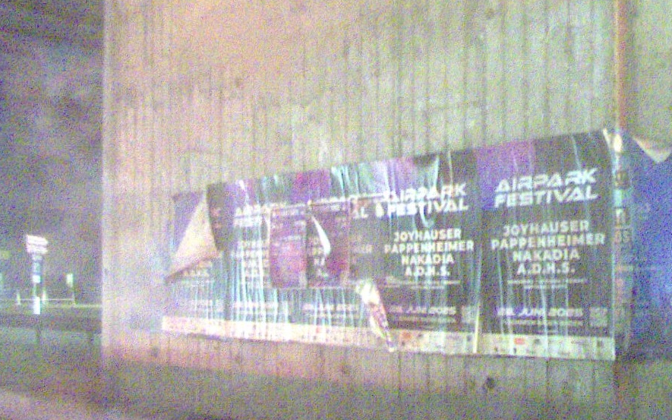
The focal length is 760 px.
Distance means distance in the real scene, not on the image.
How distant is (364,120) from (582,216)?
1204 mm

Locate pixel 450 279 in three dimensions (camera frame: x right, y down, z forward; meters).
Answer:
(0.49, 0.29, 3.15)

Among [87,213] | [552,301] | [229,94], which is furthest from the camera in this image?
[87,213]

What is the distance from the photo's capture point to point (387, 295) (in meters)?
3.39

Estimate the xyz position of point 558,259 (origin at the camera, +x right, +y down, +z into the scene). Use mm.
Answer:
(843, 179, 2789)

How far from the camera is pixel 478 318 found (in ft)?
9.97

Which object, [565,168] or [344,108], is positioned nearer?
[565,168]

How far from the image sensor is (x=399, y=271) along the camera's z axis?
3.35 metres

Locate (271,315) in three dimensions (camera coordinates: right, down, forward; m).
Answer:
(-0.32, 0.53, 3.95)

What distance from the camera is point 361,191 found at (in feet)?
11.7

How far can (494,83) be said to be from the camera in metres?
3.09

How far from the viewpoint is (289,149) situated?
3921mm

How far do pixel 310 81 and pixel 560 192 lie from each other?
1.52m

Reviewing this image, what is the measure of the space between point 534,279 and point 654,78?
84 centimetres

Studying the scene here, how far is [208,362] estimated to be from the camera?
4.30 m

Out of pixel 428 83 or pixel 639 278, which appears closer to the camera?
pixel 639 278

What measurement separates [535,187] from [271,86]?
1701mm

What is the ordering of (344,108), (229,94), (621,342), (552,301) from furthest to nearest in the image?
1. (229,94)
2. (344,108)
3. (552,301)
4. (621,342)

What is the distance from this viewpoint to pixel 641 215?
266 centimetres

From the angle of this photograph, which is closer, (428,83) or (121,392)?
(428,83)

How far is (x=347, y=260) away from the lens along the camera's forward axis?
3.59 meters

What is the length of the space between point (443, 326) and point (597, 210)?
2.74 feet

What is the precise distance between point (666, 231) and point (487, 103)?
895 millimetres
